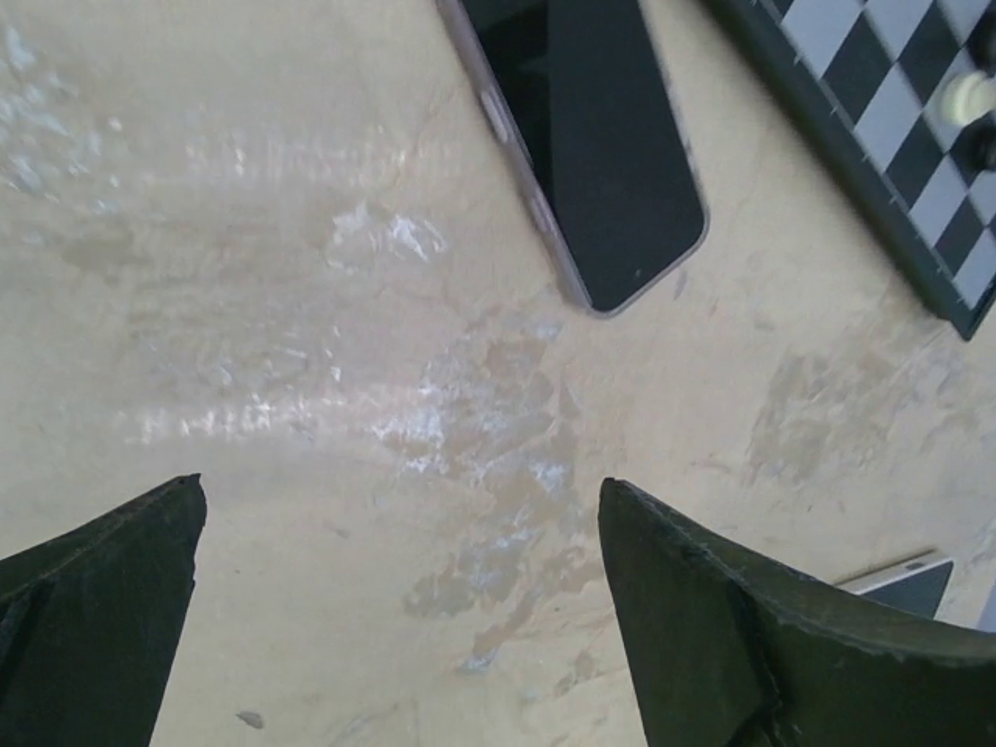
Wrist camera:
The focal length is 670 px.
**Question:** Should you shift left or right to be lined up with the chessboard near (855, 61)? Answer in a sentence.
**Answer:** I'd say right.

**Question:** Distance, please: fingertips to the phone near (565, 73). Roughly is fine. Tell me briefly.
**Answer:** roughly 17 cm

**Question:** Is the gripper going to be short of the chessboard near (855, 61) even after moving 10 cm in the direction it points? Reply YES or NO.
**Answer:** YES.

